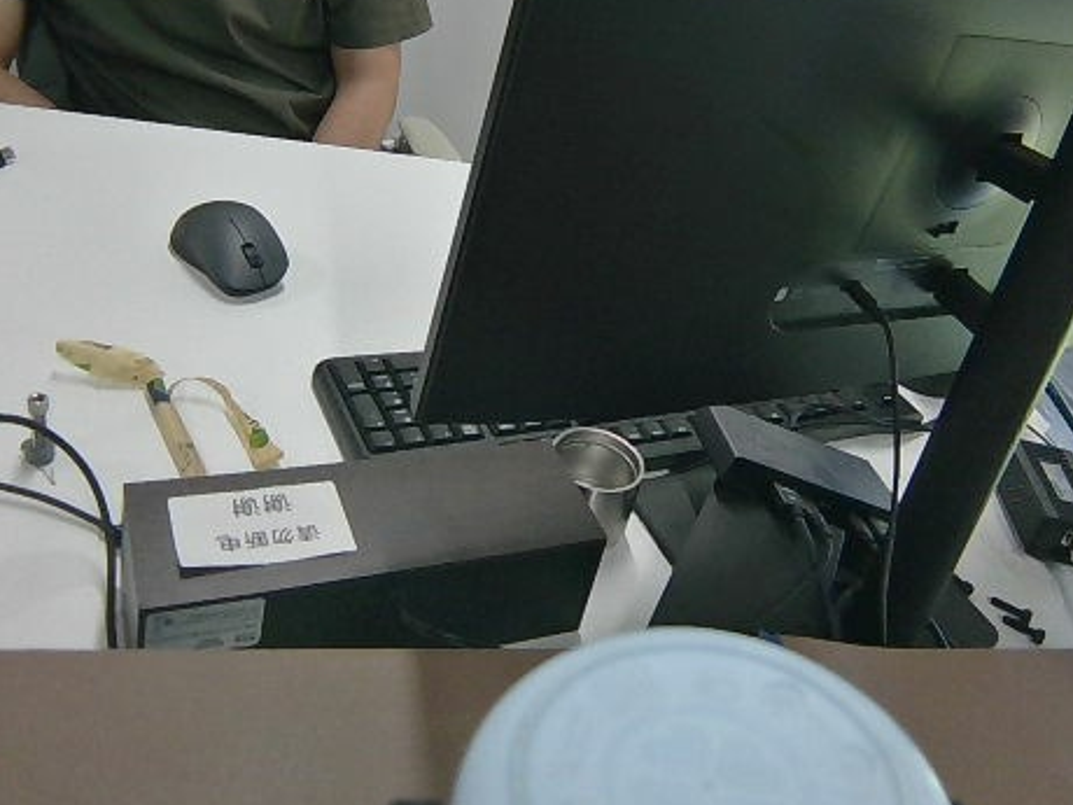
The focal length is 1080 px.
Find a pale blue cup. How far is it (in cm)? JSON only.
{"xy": [700, 729], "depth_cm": 14.6}
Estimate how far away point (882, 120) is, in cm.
49.8
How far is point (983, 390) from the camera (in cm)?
53.3
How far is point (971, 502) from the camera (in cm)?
55.4
